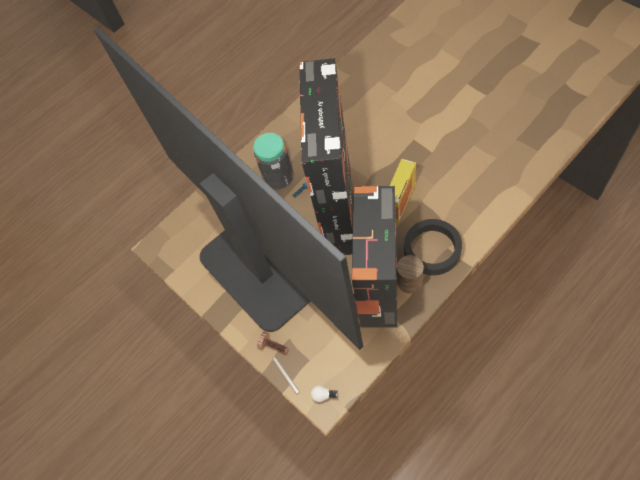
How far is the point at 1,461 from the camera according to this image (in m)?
1.68

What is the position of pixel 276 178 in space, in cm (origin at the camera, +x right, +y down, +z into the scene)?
(-8.1, -11.5, 114.4)

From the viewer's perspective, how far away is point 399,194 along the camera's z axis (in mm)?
1061

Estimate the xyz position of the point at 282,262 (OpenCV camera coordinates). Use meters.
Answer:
(-0.057, 0.034, 0.935)

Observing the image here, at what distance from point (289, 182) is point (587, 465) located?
3.376 feet

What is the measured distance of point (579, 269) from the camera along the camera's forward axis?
1.73m

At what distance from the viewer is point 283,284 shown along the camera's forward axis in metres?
1.08

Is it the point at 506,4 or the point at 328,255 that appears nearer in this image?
the point at 328,255

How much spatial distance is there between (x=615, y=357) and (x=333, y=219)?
104.1 cm

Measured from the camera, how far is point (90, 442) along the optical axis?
1.68 metres

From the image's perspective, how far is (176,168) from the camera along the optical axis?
207.2cm

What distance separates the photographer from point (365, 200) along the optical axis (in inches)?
35.93

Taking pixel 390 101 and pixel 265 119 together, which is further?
pixel 265 119

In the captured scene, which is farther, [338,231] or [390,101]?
[390,101]

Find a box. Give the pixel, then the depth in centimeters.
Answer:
(403, 185), 106.8 centimeters

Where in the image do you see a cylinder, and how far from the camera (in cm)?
(410,274), 100.0 cm

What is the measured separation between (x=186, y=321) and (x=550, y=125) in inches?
45.19

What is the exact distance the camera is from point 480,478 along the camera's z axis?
151.6 cm

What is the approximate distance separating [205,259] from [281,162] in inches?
8.88
